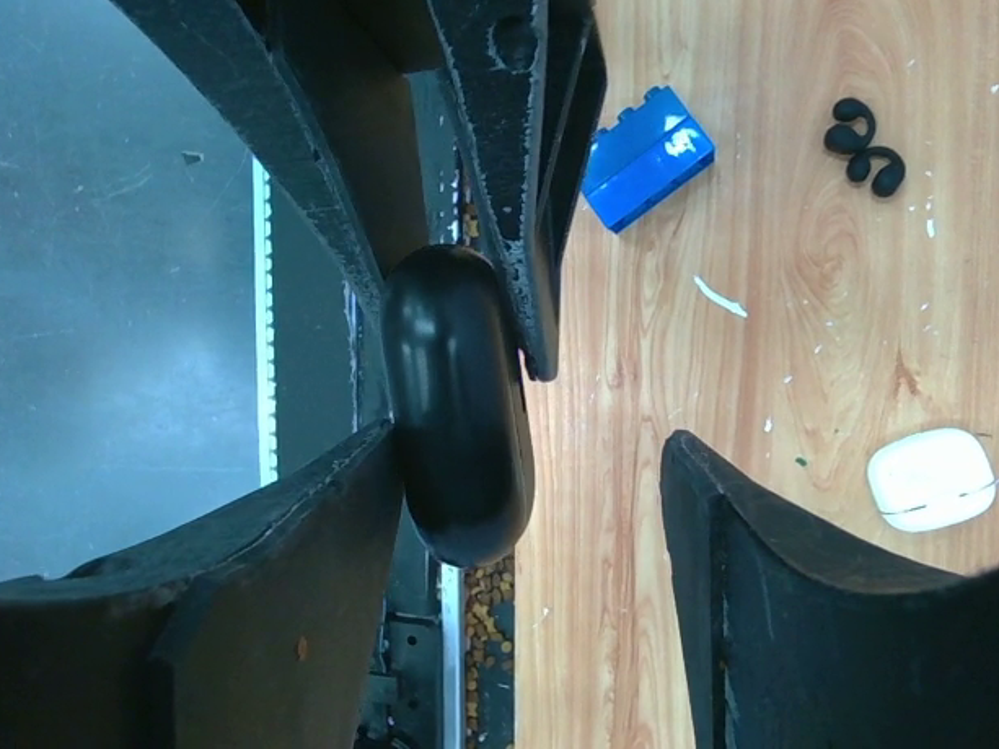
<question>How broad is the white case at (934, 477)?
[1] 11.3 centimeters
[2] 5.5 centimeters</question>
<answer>2</answer>
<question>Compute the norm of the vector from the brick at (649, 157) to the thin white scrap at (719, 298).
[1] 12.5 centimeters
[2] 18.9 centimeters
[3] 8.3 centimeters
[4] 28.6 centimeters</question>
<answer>3</answer>
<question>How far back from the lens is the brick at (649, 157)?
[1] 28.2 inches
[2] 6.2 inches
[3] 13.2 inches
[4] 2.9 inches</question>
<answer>3</answer>
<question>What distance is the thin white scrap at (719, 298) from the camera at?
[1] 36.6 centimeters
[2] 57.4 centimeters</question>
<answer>1</answer>
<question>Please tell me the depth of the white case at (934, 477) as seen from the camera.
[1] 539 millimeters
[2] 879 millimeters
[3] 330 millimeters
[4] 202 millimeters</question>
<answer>3</answer>
